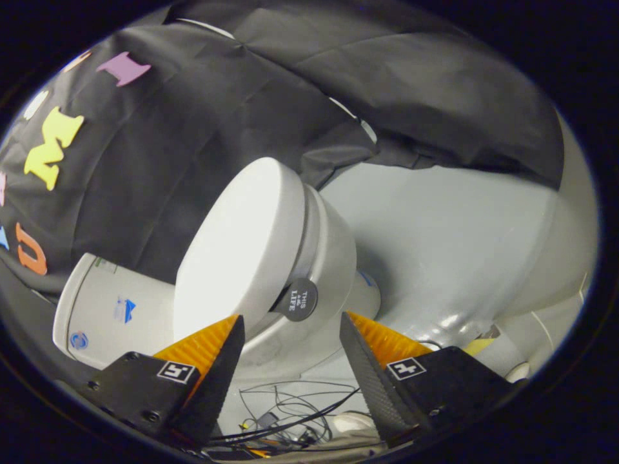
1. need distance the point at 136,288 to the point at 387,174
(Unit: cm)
Around 92.0 cm.
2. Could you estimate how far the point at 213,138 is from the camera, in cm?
Around 72.9 cm.
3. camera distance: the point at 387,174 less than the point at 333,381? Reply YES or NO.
NO.
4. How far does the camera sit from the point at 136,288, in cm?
Around 40.7 cm.
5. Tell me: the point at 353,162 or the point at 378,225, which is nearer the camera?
The point at 378,225.
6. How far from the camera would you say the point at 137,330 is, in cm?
Around 29.7 cm.
